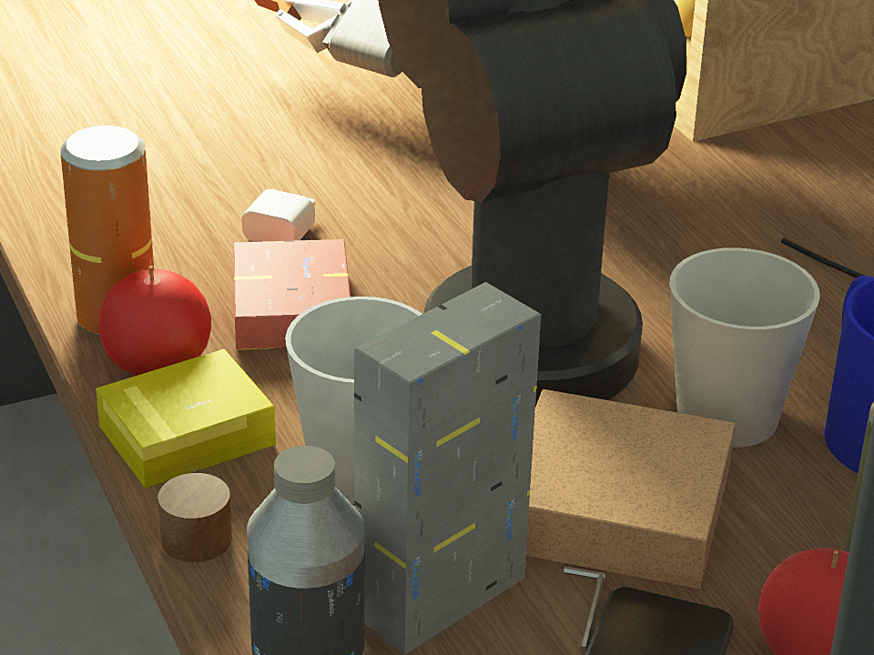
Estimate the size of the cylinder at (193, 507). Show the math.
Real span ≈ 5.1 cm
Edge pixels: (192, 473), (197, 561)
Span in pixels = √((197 - 192)² + (561 - 473)²) = 88 px
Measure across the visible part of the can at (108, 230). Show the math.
Real span ≈ 5.2 cm
Edge pixels: (68, 234), (150, 226)
Span in pixels = √((150 - 68)² + (234 - 226)²) = 82 px
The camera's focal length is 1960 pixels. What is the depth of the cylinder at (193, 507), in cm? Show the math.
Depth = focal length × real span / span in pixels = 1960 × 5.1 / 88 = 113.6 cm
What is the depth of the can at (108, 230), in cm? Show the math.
Depth = focal length × real span / span in pixels = 1960 × 5.2 / 82 = 124.3 cm
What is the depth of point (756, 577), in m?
1.11
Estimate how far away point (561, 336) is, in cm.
123.1
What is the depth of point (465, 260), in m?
1.38
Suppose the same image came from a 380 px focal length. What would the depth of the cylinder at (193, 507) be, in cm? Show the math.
Depth = focal length × real span / span in pixels = 380 × 5.1 / 88 = 22.0 cm
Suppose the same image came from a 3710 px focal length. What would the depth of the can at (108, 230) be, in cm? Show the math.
Depth = focal length × real span / span in pixels = 3710 × 5.2 / 82 = 235.3 cm
